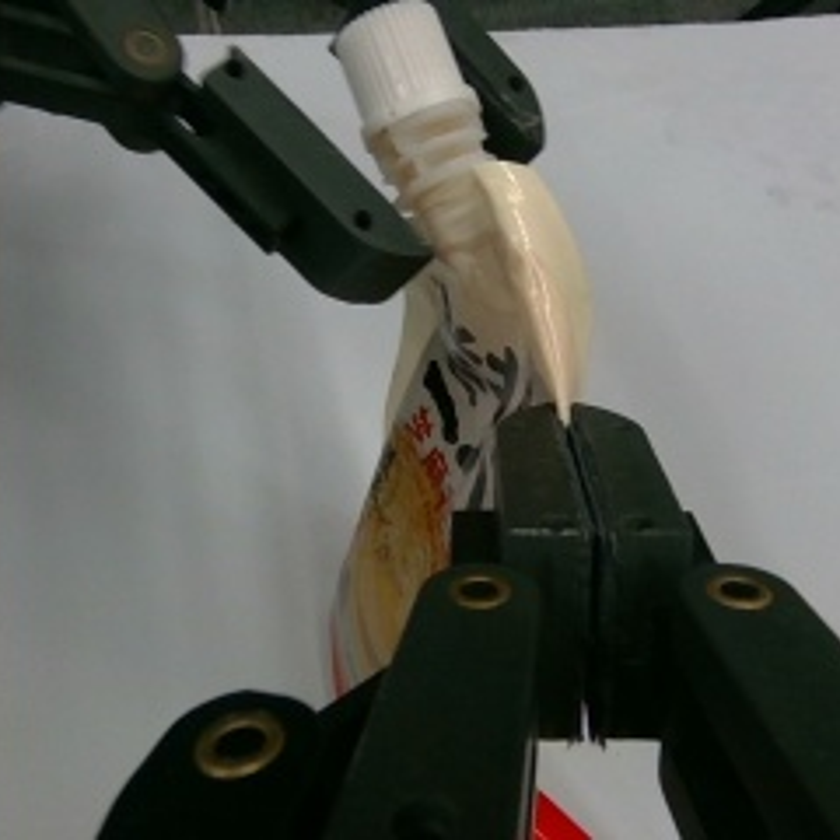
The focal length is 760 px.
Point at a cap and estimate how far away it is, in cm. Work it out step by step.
Location: (390, 43)
Edge pixels: (350, 86), (448, 47)
Apparent span = sqrt((448 - 350)**2 + (86 - 47)**2) = 105 px
True span ~ 1.3 cm
Distance = focal length * true span / apparent span = 760 * 1.3 / 105 = 9.4 cm
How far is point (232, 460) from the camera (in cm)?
24.5
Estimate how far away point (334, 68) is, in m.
0.343
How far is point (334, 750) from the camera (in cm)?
5.8
